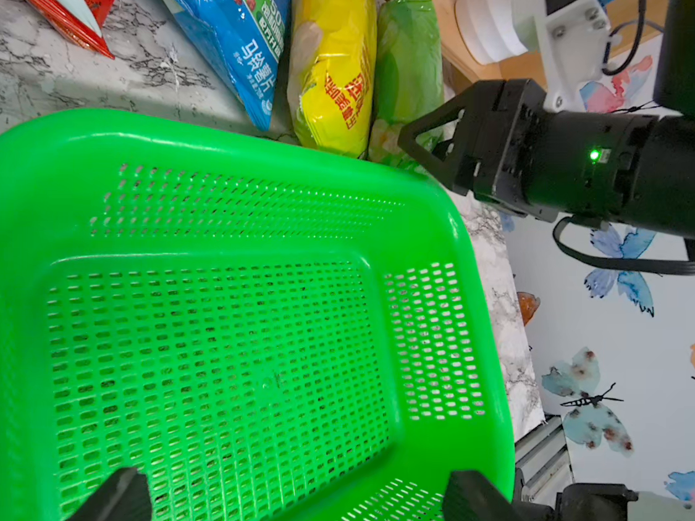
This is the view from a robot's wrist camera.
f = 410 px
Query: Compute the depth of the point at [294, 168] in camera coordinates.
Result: 24.1 cm
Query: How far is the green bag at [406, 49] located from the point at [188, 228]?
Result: 23.1 cm
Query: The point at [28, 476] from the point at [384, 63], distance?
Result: 35.7 cm
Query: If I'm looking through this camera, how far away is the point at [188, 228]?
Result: 24.9 cm
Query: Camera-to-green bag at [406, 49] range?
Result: 35.2 cm
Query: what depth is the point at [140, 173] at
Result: 18.3 cm
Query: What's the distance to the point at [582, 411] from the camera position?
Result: 73.9 cm
